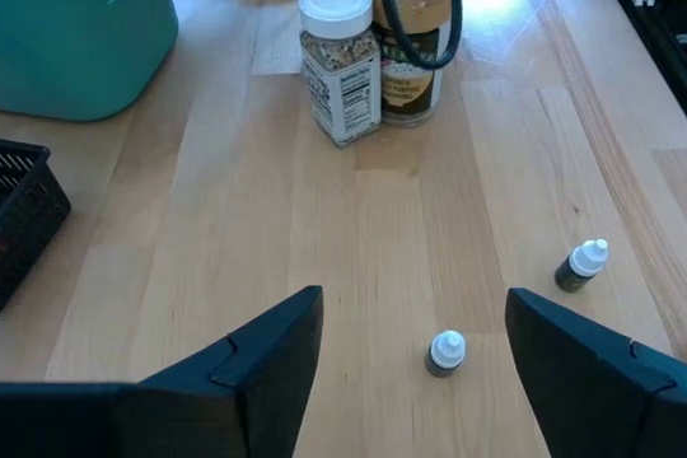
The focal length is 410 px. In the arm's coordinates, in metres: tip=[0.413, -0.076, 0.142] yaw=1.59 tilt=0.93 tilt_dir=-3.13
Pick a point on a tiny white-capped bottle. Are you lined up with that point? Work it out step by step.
Tiny white-capped bottle: at (445, 353)
Where the gripper would land if lowered straight down: (391, 409)
Gap right in the image ≈ 0.026 m
Gap up in the image ≈ 0.020 m
Image right, in the arm's axes = (cos(yaw), sin(yaw)) = (cos(1.59), sin(1.59)) = (-0.019, 1.000)
Image up, in the arm's axes = (-sin(yaw), cos(yaw)) = (-1.000, -0.019)
Move = gap right × image right + gap up × image up = 0.026 × (-0.019, 1.000) + 0.020 × (-1.000, -0.019) = (-0.020, 0.026) m
Goal = tip + move = (0.413, -0.076) + (-0.020, 0.026) = (0.393, -0.050) m
Length of the move = √((-0.020)² + 0.026²) = 0.033 m
Lined up (within 0.02 m)? 0.033 ≥ 0.02, so no
